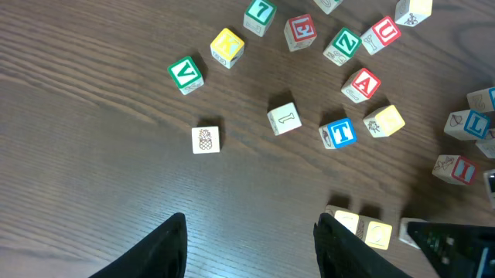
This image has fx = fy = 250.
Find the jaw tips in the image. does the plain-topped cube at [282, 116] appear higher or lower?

higher

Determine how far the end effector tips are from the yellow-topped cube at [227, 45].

24.9 centimetres

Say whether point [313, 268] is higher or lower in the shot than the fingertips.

lower

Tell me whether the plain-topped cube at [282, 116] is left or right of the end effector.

right

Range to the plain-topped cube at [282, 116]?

29.7 centimetres

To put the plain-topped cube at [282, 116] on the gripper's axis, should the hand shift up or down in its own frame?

down

